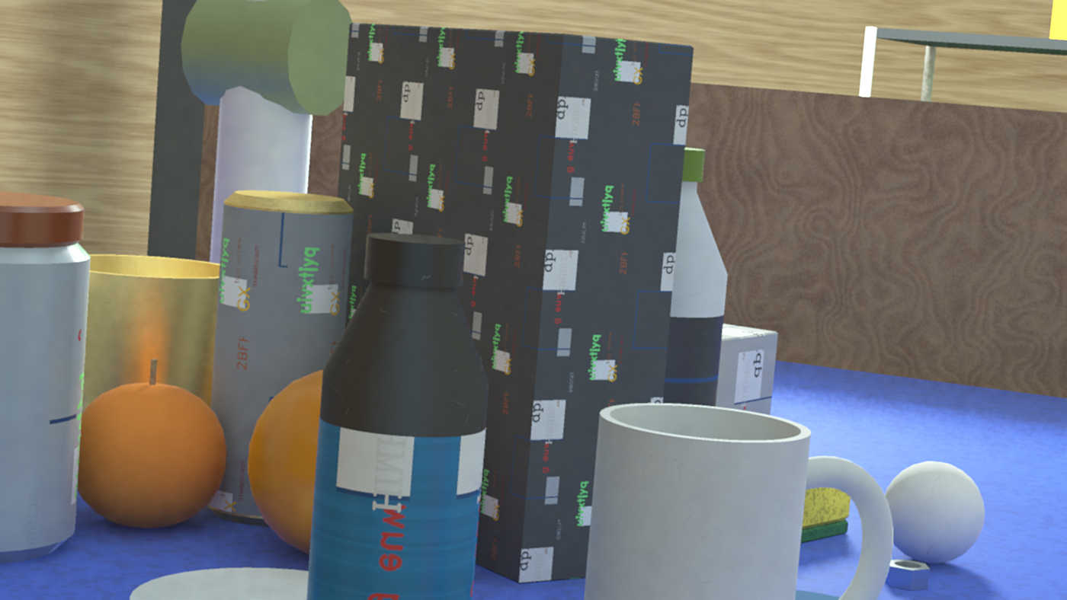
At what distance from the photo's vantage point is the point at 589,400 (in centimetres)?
78.9

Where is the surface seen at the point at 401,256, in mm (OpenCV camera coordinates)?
(-39, -13, 614)

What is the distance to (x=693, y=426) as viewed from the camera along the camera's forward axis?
67.5cm

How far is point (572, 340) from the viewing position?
0.78 metres

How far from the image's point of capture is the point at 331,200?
844 mm

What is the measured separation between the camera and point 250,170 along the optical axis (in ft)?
3.77

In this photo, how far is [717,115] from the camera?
1.50 meters

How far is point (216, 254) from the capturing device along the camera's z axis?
1.16 metres

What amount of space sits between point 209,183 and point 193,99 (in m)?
1.46

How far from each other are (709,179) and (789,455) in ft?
2.94

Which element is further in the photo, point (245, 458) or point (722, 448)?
point (245, 458)

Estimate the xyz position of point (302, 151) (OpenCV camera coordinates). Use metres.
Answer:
(-0.130, -0.084, 1.161)

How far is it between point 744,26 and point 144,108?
3.741 ft

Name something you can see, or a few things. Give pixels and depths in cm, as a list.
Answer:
- nut (908, 575): 82.3 cm
- ball (934, 512): 85.5 cm

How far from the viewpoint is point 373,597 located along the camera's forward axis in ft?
2.02

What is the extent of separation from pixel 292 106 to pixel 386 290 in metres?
0.54

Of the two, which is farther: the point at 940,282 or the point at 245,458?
the point at 940,282
